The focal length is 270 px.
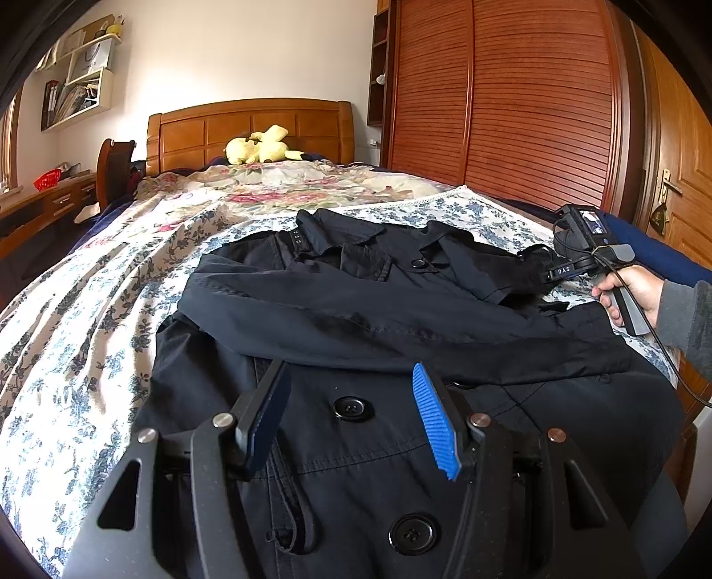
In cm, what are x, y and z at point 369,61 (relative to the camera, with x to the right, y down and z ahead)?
(12.0, -183.6, 155.7)

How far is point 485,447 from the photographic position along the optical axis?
2.38 inches

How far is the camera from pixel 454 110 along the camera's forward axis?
3.341 ft

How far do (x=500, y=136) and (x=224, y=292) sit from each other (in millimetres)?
1124

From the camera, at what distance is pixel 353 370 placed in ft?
0.699

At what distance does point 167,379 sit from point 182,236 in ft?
1.302

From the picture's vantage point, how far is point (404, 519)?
0.101 meters

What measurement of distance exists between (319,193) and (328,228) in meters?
0.503

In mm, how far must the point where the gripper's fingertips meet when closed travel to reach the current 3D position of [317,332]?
97

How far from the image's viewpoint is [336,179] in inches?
48.30

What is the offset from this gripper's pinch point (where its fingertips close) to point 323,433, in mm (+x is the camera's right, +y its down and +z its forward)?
(-19, 51, 25)

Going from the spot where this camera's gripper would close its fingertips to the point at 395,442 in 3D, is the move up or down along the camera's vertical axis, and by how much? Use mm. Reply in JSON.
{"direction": "down", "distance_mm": 55}

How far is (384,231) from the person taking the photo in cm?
47.6

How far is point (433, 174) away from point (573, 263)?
45.11 inches

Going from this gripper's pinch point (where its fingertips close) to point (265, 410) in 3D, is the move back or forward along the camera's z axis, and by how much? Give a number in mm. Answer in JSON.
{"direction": "back", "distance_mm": 50}

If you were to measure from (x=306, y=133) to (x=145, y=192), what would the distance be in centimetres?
111.8

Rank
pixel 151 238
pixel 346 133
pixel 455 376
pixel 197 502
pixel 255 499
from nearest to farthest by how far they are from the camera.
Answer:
pixel 197 502, pixel 255 499, pixel 455 376, pixel 151 238, pixel 346 133

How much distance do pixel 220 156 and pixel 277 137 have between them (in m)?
0.373

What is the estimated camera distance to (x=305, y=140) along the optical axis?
5.367 feet

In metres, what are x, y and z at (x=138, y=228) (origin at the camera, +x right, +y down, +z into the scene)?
(-0.625, -0.196, 0.593)

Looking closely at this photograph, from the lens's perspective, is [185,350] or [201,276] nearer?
[185,350]

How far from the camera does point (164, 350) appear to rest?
8.11 inches

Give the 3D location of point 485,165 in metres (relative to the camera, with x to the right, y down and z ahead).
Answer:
(0.554, -0.549, 0.962)

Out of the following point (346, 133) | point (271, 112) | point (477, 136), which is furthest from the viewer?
point (346, 133)

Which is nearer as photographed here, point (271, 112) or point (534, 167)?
point (534, 167)

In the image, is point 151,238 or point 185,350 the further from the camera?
point 151,238

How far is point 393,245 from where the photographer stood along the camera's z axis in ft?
1.467
